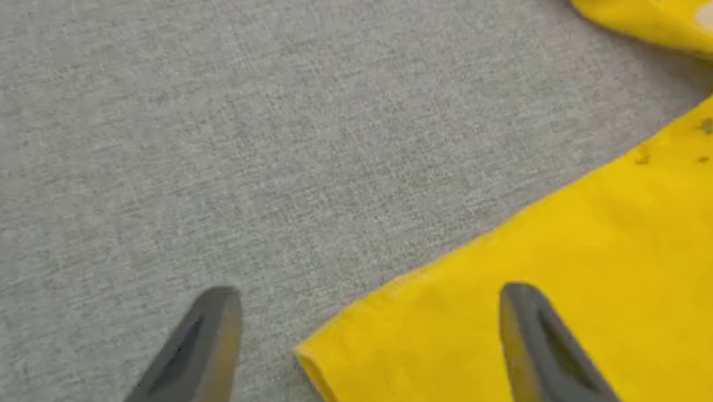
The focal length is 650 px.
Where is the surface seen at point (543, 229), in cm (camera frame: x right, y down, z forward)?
(4.2, 0.6, 14.6)

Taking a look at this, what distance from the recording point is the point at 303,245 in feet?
0.466

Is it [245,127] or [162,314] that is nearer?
[162,314]

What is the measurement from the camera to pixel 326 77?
0.167 metres

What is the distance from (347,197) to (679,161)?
0.078m

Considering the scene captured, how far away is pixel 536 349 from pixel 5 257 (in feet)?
0.368

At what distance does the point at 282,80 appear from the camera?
16.6 centimetres

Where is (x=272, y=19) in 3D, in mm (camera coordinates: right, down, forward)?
(-22, -48, 176)

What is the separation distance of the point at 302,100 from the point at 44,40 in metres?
0.069

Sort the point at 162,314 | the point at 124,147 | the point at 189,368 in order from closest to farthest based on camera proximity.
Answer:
the point at 189,368
the point at 162,314
the point at 124,147

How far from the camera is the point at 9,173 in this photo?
0.148 m

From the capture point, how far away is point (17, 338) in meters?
0.128

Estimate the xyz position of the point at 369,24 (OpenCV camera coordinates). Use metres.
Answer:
(0.003, -0.047, 0.177)

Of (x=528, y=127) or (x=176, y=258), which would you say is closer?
(x=176, y=258)

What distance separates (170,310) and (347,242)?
0.040m

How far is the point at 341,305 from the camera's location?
0.445ft

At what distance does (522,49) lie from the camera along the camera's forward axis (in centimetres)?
17.5

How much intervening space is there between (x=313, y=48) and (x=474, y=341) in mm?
87

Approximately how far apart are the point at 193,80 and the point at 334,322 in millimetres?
73

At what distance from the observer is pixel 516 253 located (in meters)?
0.143

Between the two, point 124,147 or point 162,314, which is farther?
point 124,147

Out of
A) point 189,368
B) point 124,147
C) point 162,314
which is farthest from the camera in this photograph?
point 124,147

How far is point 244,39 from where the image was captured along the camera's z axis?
17.2cm
